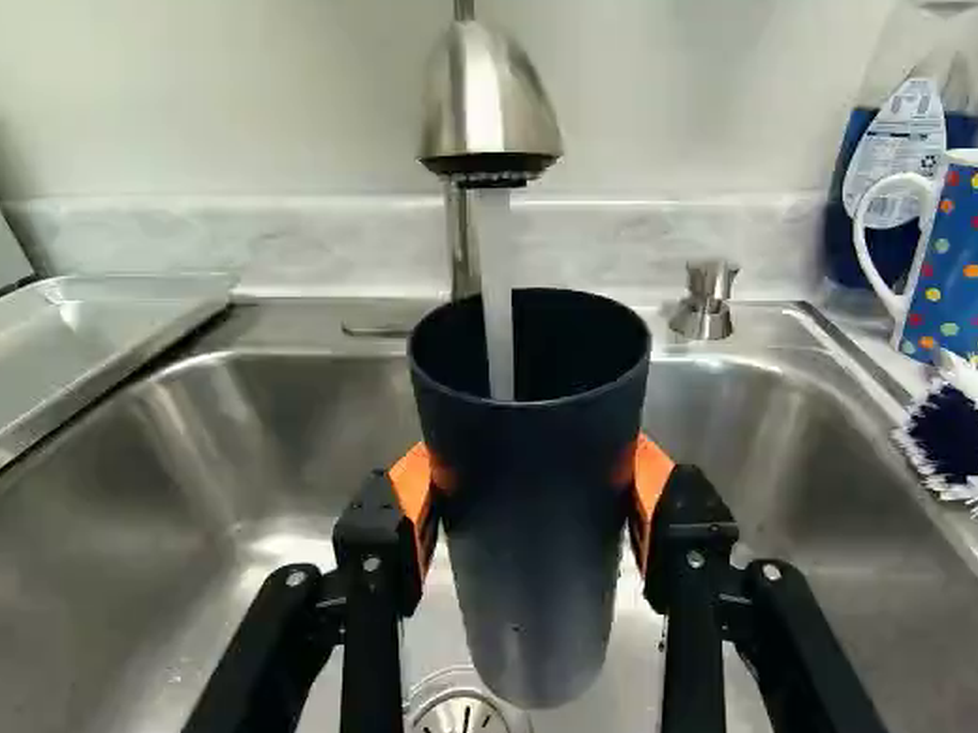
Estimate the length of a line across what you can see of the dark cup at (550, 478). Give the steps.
True size ≈ 16.6 cm
Endpoints: (519, 289), (585, 688)
Size in the image = √((585 − 519)² + (688 − 289)²) = 404 px
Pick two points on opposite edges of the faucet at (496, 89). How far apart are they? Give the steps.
True size ≈ 4.0 cm
Endpoints: (423, 108), (538, 79)
Size in the image = √((538 − 423)² + (108 − 79)²) = 119 px
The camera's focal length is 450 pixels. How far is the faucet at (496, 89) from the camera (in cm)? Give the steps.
Depth = focal length × true size ÷ size in the image = 450 × 4.0 ÷ 119 = 15.1 cm
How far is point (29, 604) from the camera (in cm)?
26.3
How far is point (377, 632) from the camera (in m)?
0.10
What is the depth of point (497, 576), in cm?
14.6
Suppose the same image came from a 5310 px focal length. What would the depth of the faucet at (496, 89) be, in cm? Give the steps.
Depth = focal length × true size ÷ size in the image = 5310 × 4.0 ÷ 119 = 178.5 cm
